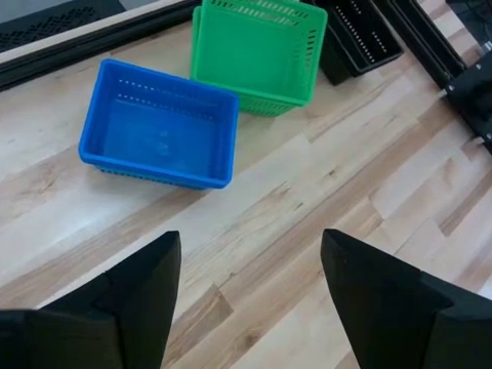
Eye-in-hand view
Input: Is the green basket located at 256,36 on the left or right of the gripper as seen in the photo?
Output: Confirmed: right.
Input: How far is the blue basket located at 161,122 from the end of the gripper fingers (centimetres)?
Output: Roughly 33.0 centimetres.
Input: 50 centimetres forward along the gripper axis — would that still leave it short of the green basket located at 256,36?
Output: no
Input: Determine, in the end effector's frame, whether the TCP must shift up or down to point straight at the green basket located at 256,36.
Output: Go up.
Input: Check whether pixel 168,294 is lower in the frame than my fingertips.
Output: Yes.
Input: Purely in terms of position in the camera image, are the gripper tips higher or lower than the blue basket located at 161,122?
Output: The gripper tips are lower in the camera image.
